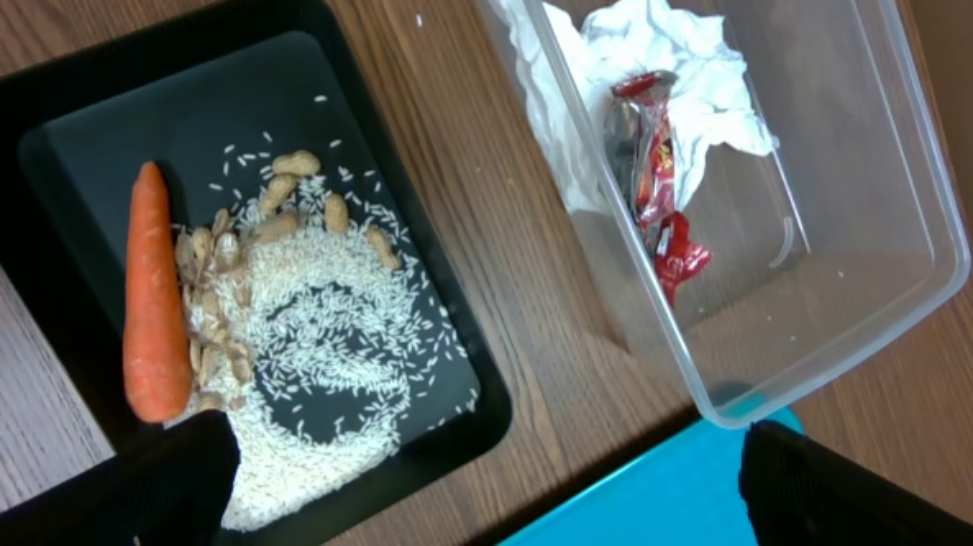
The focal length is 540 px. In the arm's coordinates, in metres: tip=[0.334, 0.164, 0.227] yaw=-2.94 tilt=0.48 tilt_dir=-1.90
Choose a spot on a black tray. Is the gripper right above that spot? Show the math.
Black tray: at (53, 248)
Going straight down, the gripper lands at: (390, 291)
Gap right in the image ≈ -0.173 m
Gap up in the image ≈ 0.024 m
Image right, in the arm's axes = (cos(yaw), sin(yaw)) = (cos(-2.94), sin(-2.94)) = (-0.980, -0.200)
Image up, in the arm's axes = (-sin(yaw), cos(yaw)) = (0.200, -0.980)
Move = gap right × image right + gap up × image up = -0.173 × (-0.980, -0.200) + 0.024 × (0.200, -0.980) = (0.174, 0.011) m
Goal = tip + move = (0.334, 0.164) + (0.174, 0.011) = (0.508, 0.175) m
Distance to move = √(0.174² + 0.011²) = 0.174 m
Lined up (within 0.02 m)? 0.174 ≥ 0.02, so no
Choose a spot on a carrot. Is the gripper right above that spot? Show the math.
Carrot: at (158, 374)
Going straight down, the gripper lands at: (390, 291)
Gap right in the image ≈ -0.118 m
Gap up in the image ≈ -0.038 m
Image right, in the arm's axes = (cos(yaw), sin(yaw)) = (cos(-2.94), sin(-2.94)) = (-0.980, -0.200)
Image up, in the arm's axes = (-sin(yaw), cos(yaw)) = (0.200, -0.980)
Move = gap right × image right + gap up × image up = -0.118 × (-0.980, -0.200) + (-0.038) × (0.200, -0.980) = (0.108, 0.061) m
Goal = tip + move = (0.334, 0.164) + (0.108, 0.061) = (0.442, 0.225) m
Distance to move = √(0.108² + 0.061²) = 0.124 m
Lined up (within 0.02 m)? 0.124 ≥ 0.02, so no
